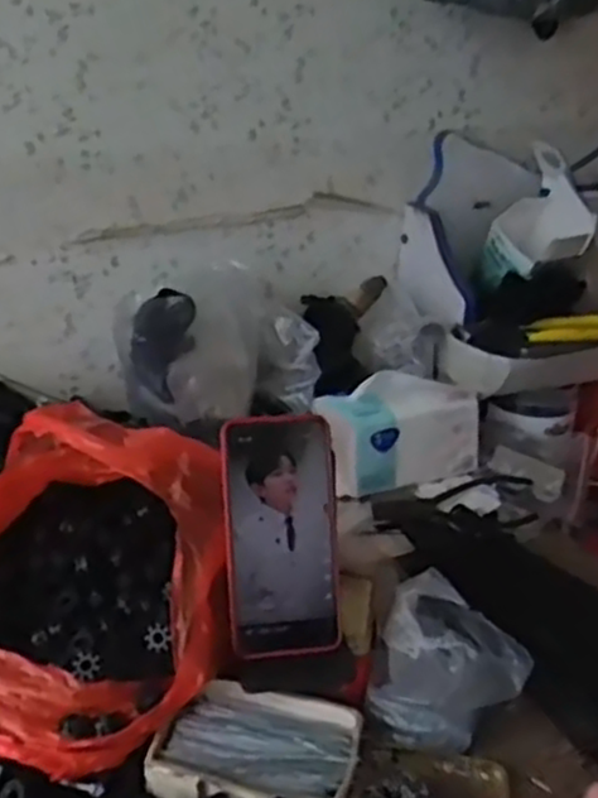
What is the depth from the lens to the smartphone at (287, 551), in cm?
61.3
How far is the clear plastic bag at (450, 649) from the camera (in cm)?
64.0
